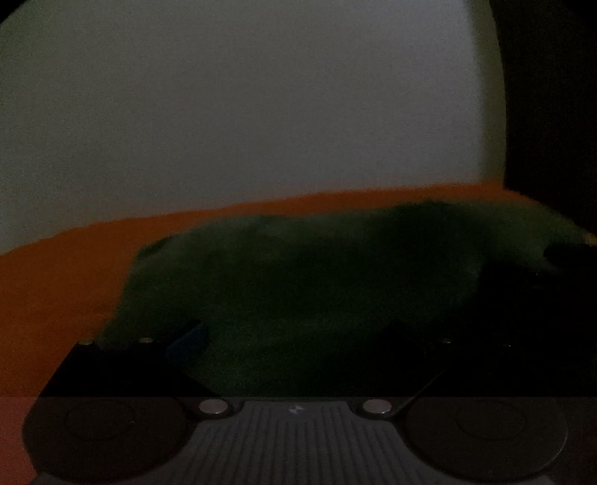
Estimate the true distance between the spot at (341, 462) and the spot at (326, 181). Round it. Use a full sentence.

The segment joining the spot at (341, 462) and the spot at (326, 181) has a length of 26 inches.

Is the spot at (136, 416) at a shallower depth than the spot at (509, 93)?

Yes

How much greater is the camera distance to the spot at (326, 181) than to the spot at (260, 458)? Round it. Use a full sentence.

Relative to the spot at (260, 458), the spot at (326, 181) is further back by 24 inches.

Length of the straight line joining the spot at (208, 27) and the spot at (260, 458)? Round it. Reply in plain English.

Straight-line distance, the spot at (208, 27) to the spot at (260, 458): 29 inches.

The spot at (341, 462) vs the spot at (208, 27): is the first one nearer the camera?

Yes

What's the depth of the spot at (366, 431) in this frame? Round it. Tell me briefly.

The spot at (366, 431) is at a depth of 2 inches.

